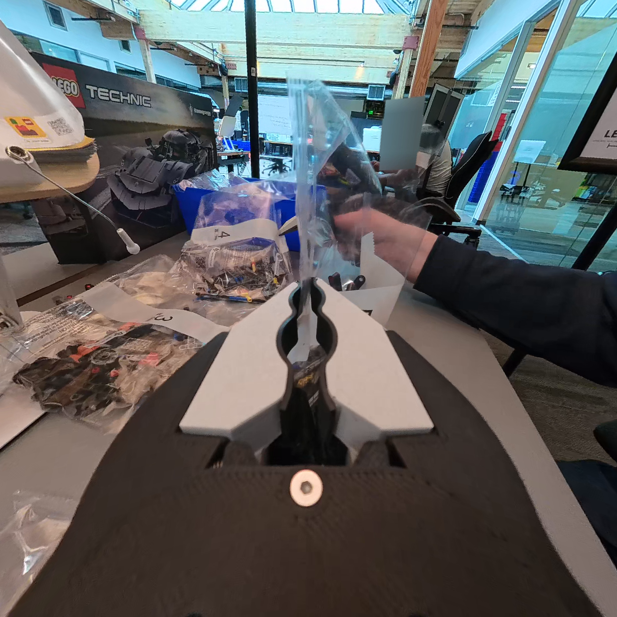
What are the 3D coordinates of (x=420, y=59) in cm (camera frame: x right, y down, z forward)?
(130.7, -289.3, 301.3)

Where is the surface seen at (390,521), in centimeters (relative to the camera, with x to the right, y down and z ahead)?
(1.4, 3.7, 4.5)

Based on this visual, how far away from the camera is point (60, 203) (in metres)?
0.377

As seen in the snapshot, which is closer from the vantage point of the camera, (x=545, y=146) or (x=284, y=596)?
(x=284, y=596)

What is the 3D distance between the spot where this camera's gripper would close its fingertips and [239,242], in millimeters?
293

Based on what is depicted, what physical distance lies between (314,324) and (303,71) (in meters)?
0.114

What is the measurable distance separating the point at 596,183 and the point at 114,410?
5.583 metres

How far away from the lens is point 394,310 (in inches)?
14.88

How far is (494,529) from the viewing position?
0.047 meters

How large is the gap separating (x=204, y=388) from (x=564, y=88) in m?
4.482

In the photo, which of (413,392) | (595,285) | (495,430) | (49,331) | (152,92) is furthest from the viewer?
(152,92)

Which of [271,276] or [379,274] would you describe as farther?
[271,276]

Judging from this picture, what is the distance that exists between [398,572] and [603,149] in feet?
2.600

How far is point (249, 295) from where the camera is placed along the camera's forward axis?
373mm

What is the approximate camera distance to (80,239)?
1.335 feet

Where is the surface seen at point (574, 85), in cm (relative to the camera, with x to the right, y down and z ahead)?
(269.8, -226.1, 262.9)

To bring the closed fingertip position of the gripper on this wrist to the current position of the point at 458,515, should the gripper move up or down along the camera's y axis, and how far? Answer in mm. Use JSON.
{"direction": "down", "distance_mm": 52}

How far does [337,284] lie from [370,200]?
0.060 meters

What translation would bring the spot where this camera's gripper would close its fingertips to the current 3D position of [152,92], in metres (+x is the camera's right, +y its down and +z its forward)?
(-0.272, -0.362, 0.300)

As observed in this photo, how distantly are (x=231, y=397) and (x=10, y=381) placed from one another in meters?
0.283

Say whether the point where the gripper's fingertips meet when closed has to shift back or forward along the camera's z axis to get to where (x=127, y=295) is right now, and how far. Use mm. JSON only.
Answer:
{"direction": "forward", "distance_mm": 173}

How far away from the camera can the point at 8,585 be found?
0.131 meters

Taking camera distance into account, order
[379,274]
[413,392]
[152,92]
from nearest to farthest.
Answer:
[413,392], [379,274], [152,92]

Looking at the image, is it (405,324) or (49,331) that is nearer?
(49,331)

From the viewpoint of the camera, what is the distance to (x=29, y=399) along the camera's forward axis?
0.703 ft

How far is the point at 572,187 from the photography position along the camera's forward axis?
349.5 centimetres

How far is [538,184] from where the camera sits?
349.0 cm
